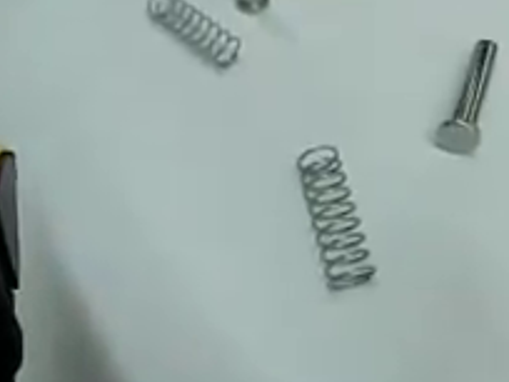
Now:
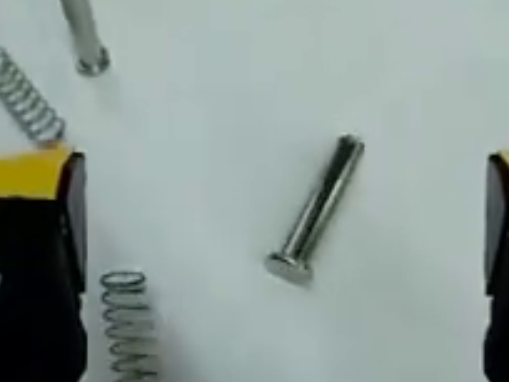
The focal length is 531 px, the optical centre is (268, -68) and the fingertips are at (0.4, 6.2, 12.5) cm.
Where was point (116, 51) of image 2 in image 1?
out of view
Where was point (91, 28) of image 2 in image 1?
out of view
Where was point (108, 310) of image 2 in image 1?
[311, 182]
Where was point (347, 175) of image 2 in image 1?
[489, 65]
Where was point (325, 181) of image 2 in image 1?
[475, 68]
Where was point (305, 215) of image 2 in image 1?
[468, 90]
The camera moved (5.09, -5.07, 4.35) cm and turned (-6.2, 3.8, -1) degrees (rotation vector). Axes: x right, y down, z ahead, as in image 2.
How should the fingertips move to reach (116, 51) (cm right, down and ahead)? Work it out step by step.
Same point in image 1: out of view, so can't triangulate
Estimated depth ~ 22.5 cm
Right of the camera ~ -6.8 cm
Down from the camera ~ 5.3 cm
From the fingertips = (right, down, depth) - fingertips = (-6.8, 5.3, 22.5) - (0.4, 6.2, 12.5) = (-7.2, -0.9, 10.0) cm
Would closing now pinch that exact spot? no
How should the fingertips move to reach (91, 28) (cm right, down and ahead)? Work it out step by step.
Same point in image 1: out of view, so can't triangulate
Estimated depth ~ 20.0 cm
Right of the camera ~ -7.0 cm
Down from the camera ~ 3.8 cm
From the fingertips = (right, down, depth) - fingertips = (-7.0, 3.8, 20.0) - (0.4, 6.2, 12.5) = (-7.4, -2.4, 7.5) cm
Would closing now pinch that exact spot? no
